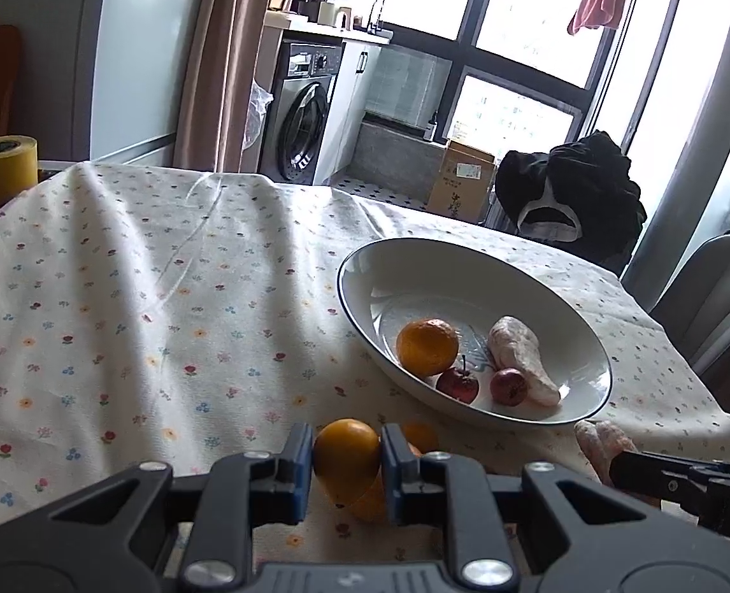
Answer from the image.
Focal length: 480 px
Along the camera's viewing axis, the white bowl at (419, 273) is 38.1 cm out.
The small orange fruit at (347, 458) sits 13.3 cm from the camera.
Of the surface at (443, 183) and the surface at (551, 200), the camera is closer to the surface at (551, 200).
From the lens, the surface at (351, 78) is about 226.7 cm away.
From the viewpoint of this photo, the surface at (218, 590) is 5.3 cm away.
